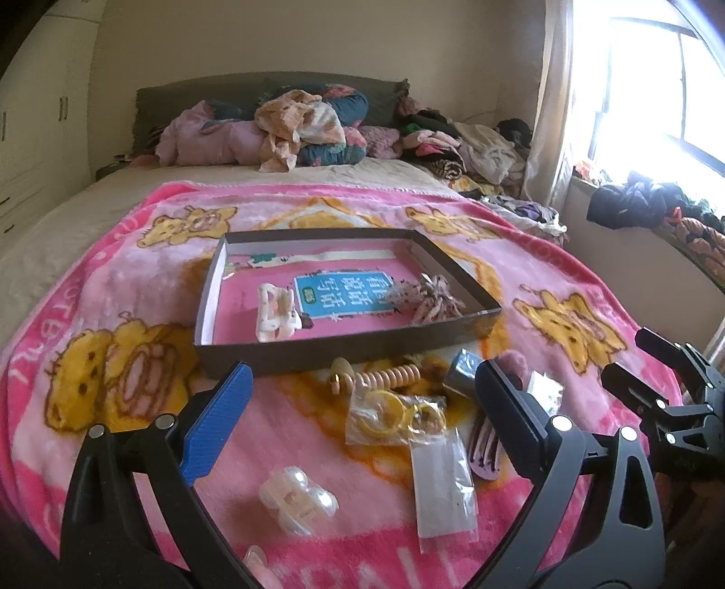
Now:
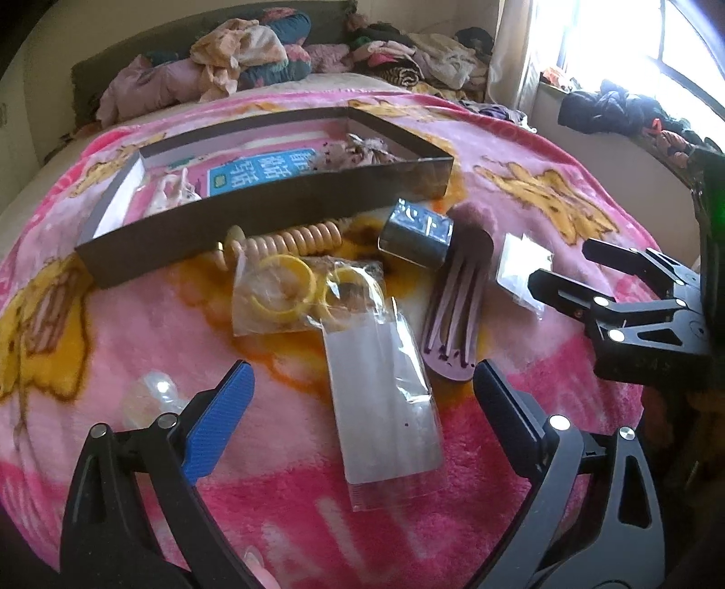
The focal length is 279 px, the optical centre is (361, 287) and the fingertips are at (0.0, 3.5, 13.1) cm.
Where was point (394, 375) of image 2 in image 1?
[453, 477]
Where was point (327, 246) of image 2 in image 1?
[409, 382]
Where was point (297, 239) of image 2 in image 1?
[391, 378]
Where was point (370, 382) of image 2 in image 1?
[439, 480]
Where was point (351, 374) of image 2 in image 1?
[427, 475]
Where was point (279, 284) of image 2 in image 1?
[382, 413]
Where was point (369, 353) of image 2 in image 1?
[439, 463]
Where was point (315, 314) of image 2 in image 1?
[405, 435]
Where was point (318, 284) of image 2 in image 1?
[408, 415]
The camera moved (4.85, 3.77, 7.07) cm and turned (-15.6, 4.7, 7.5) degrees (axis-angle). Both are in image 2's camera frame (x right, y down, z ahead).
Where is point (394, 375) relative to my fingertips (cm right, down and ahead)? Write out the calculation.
Match in image 1: (453, 477)
Lens distortion: too large to triangulate
Depth ≈ 11.2 cm
Right of the camera ≈ 1.4 cm
Down from the camera ≈ 3.7 cm
From the fingertips = (right, down, depth) − fingertips = (1.4, 3.7, 11.2) − (0.0, 3.5, 13.1) = (1.4, 0.2, -1.9) cm
Is that point where the fingertips would close? yes
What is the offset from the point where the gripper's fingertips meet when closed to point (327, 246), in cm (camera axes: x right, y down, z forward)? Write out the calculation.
Match in image 1: (409, 382)
Lens distortion: too large to triangulate
Depth ≈ 16.6 cm
Right of the camera = (x − centre x) × depth / focal length = (327 − 361) × 16.6 / 279 = -2.0 cm
Down from the camera = (y − centre y) × depth / focal length = (246 − 287) × 16.6 / 279 = -2.4 cm
From the fingertips = (right, down, depth) − fingertips = (-2.0, -2.4, 16.6) − (0.0, 3.5, 13.1) = (-2.0, -5.9, 3.5) cm
Is that point where the fingertips would close? no
